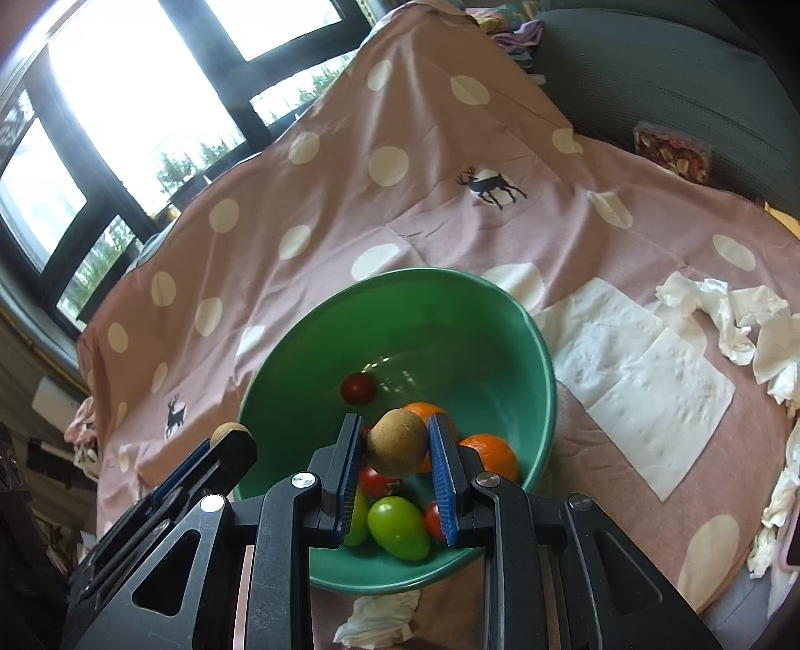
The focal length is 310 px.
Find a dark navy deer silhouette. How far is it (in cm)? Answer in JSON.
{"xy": [484, 186], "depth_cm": 37.9}
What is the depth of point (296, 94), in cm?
91.4
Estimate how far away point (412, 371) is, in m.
0.249
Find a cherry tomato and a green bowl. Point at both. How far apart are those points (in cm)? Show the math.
Cherry tomato: pixel (356, 389), depth ≈ 24.9 cm
Green bowl: pixel (440, 337), depth ≈ 24.4 cm
Offset across the image ≈ 7.9 cm
Depth offset = 24.9 − 24.4 = 0.5 cm
Distance = √(offset across the image² + depth offset²) = √(7.9² + 0.5²) = 7.9 cm
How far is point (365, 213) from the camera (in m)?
0.454
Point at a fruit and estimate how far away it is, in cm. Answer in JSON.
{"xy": [395, 522], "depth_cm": 16.2}
